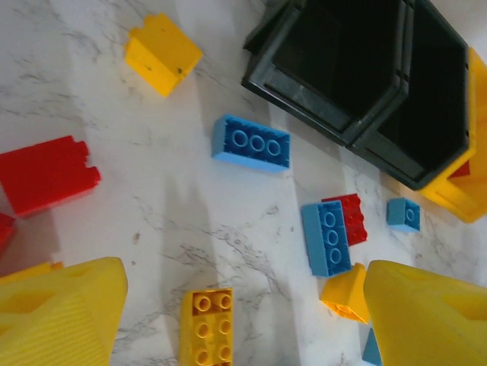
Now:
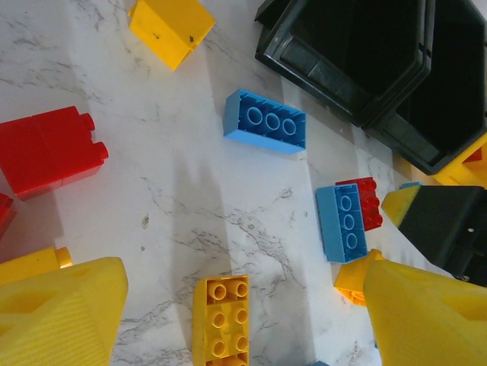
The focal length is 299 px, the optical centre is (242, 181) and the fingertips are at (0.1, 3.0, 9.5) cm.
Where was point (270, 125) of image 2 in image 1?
[255, 147]
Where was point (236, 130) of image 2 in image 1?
[222, 152]
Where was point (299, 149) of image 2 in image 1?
[284, 169]
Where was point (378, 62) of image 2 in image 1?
[360, 85]
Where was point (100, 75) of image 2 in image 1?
[97, 104]
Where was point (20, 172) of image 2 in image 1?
[21, 195]
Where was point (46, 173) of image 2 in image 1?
[44, 195]
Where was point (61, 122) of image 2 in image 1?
[59, 150]
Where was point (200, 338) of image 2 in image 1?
[185, 347]
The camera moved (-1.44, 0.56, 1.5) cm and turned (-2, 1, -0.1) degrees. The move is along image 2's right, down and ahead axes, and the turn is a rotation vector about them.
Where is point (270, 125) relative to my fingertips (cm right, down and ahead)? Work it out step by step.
In image 1: (255, 147)
Lens distortion: small
With the camera's turn undone = (255, 147) rotated by (2, -1, 0.1) degrees = (250, 136)
Shift in x = 250 - 270 = -20 px
Pixels from centre = 250 - 242 = 8 px
Depth = (focal length · move right - pixels from centre · move ahead) / shift = (299 · (-1.44) - 8 · 1.5) / (-20) = (-430.56 - 12) / (-20) = -442.56 / (-20) = 22.1 cm
Right of the camera = (x - centre x) · depth / focal length = (270 - 242) · 22.1 / 299 = 2.1 cm
Down from the camera = (y - centre y) · depth / focal length = (125 - 181) · 22.1 / 299 = -4.1 cm
Offset = (right, down, depth) - fingertips = (2.1, -4.1, 22.1) - (0.1, 3.0, 9.5) = (2.0, -7.1, 12.6) cm
Would the fingertips close on that exact spot? no
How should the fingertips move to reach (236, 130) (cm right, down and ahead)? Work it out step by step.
In image 1: (222, 152)
Lens distortion: small
With the camera's turn undone = (222, 152) rotated by (2, -1, 0.1) degrees = (217, 141)
Shift in x = 217 - 236 = -19 px
Pixels from centre = 217 - 242 = -25 px
Depth = (focal length · move right - pixels from centre · move ahead) / shift = (299 · (-1.44) - (-25) · 1.5) / (-19) = (-430.56 - (-37.5)) / (-19) = -393.06 / (-19) = 20.7 cm
Right of the camera = (x - centre x) · depth / focal length = (236 - 242) · 20.7 / 299 = -0.4 cm
Down from the camera = (y - centre y) · depth / focal length = (130 - 181) · 20.7 / 299 = -3.5 cm
Offset = (right, down, depth) - fingertips = (-0.4, -3.5, 20.7) - (0.1, 3.0, 9.5) = (-0.5, -6.5, 11.2) cm
Would the fingertips close on that exact spot? no
